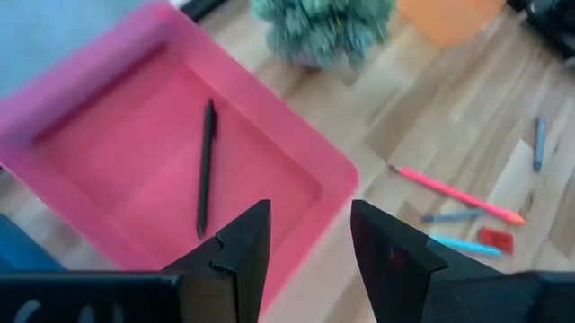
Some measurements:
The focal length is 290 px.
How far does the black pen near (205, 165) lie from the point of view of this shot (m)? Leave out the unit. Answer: 0.297
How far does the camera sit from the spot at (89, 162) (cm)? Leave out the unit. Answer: 27.9
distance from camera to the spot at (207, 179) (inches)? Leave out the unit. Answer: 11.6
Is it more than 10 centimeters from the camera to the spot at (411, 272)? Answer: No
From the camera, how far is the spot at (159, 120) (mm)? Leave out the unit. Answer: 303
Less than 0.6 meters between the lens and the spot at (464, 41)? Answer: Yes
